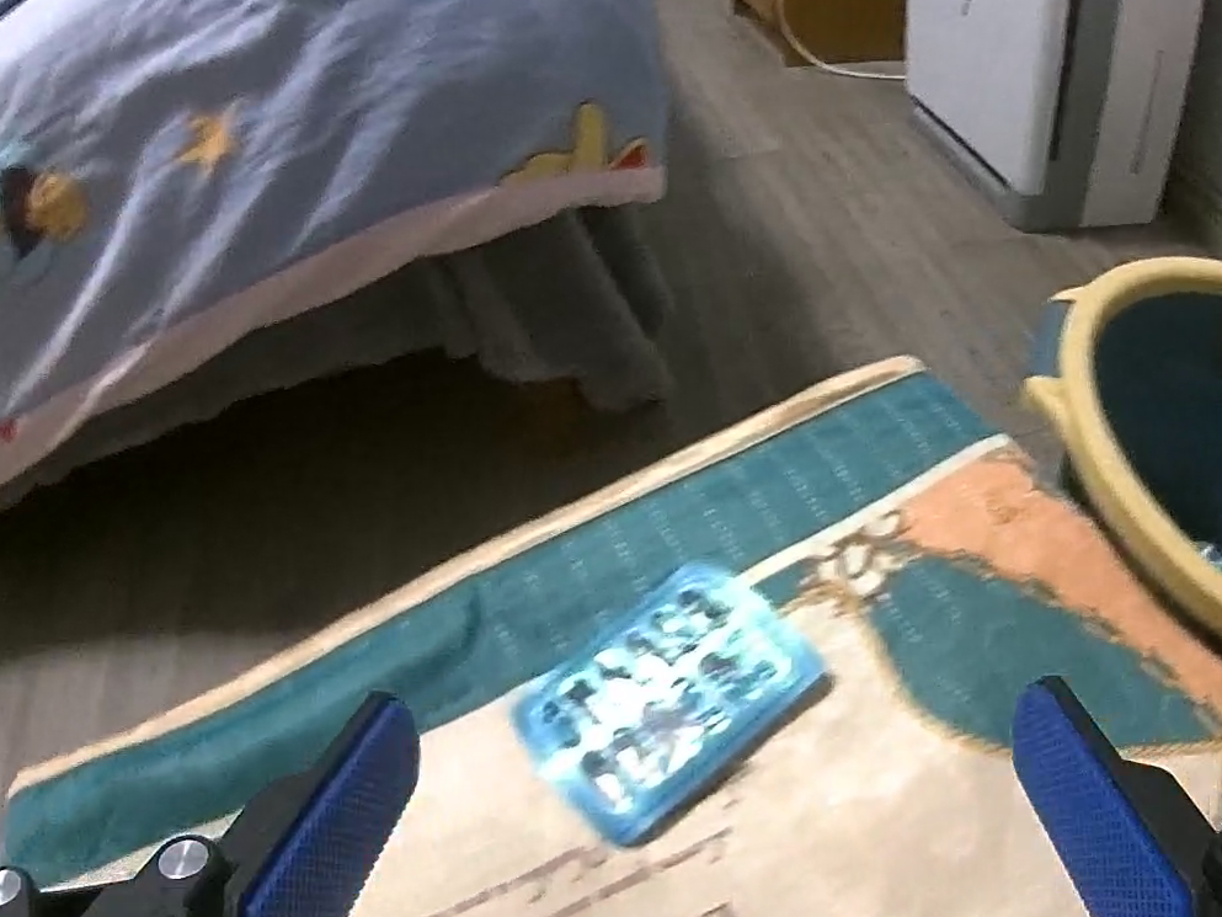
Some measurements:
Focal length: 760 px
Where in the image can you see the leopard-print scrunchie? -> Not in view
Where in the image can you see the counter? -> Not in view
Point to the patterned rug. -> (977, 534)
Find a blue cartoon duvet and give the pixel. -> (224, 80)
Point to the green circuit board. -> Not in the image
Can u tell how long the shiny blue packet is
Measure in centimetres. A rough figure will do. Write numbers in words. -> Ten centimetres
